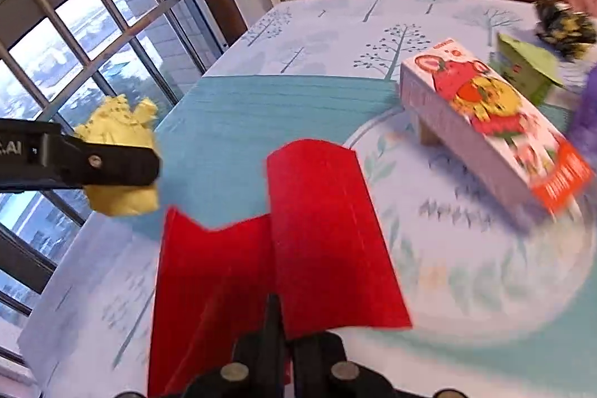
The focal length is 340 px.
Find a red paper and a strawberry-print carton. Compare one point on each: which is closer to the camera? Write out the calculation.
Red paper: at (336, 278), depth ≈ 9.9 cm
Strawberry-print carton: at (485, 121), depth ≈ 16.7 cm
Comparison: 9.9 < 16.7
Closer to the camera: red paper
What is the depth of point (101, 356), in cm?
22.9
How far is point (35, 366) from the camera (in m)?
0.246
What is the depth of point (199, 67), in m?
0.782
